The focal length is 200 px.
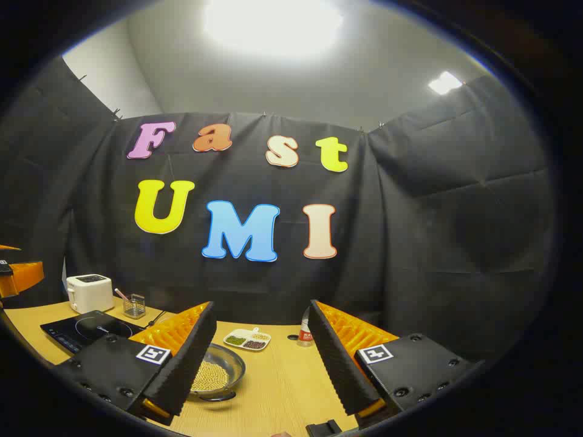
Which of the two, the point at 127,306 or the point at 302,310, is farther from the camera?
the point at 302,310

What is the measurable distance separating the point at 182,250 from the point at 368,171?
1170 mm

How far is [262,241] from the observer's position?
0.921 metres

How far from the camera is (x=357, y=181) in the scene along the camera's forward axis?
1123 millimetres

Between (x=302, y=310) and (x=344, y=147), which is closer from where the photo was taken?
(x=302, y=310)

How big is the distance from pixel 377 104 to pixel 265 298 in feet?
8.761

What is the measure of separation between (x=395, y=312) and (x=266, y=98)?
2.646 meters

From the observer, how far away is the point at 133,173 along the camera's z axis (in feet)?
2.706

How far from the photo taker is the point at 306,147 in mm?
1151

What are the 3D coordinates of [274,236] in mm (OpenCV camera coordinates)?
(-80, 99, 942)

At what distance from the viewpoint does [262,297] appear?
0.848 meters

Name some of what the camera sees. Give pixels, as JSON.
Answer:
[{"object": "dark handle", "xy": [219, 398]}, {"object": "white toaster", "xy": [90, 292]}, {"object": "wooden table", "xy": [277, 382]}, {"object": "steel pot", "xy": [220, 371]}, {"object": "small glass holder", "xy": [134, 306]}, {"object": "black induction cooktop", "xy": [85, 331]}]

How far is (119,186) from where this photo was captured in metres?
0.779

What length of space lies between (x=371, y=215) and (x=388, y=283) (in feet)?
1.397

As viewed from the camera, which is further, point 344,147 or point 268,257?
point 344,147

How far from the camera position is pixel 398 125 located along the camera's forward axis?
0.995 meters

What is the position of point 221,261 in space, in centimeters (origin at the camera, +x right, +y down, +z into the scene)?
(-32.5, 23.2, 85.1)

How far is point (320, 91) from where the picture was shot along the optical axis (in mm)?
1886
